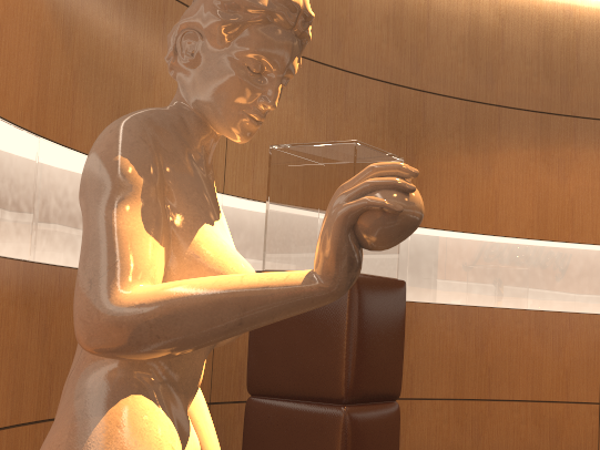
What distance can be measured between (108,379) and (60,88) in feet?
7.26

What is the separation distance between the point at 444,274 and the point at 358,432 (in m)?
1.89

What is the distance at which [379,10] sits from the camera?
5.21 m

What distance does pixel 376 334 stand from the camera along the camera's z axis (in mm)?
3734

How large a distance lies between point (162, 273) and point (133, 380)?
0.47 ft

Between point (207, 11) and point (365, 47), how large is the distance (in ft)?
12.5

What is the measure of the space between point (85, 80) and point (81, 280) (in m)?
2.37

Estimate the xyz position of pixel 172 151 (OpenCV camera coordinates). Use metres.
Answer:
(-0.18, -0.10, 1.38)

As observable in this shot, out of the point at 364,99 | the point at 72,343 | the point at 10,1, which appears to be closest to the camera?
the point at 10,1

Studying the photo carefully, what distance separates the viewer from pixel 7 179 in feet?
9.77

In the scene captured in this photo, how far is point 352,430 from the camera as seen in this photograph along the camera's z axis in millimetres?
3593

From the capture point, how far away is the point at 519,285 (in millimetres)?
5562

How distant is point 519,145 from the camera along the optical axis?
5623 millimetres

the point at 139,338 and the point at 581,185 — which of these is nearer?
the point at 139,338

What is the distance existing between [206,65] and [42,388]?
6.83 feet

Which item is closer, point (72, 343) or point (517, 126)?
point (72, 343)

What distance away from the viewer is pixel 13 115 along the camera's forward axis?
9.83 feet

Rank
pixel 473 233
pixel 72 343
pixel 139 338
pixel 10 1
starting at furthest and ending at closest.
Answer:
pixel 473 233, pixel 72 343, pixel 10 1, pixel 139 338

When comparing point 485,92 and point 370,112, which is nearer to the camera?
point 370,112

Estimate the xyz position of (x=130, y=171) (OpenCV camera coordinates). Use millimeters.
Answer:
(-219, -69, 1277)

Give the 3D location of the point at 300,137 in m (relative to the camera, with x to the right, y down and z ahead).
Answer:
(0.00, -0.42, 4.79)

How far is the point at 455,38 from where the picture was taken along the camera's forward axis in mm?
5490

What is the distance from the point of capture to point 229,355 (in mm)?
4377
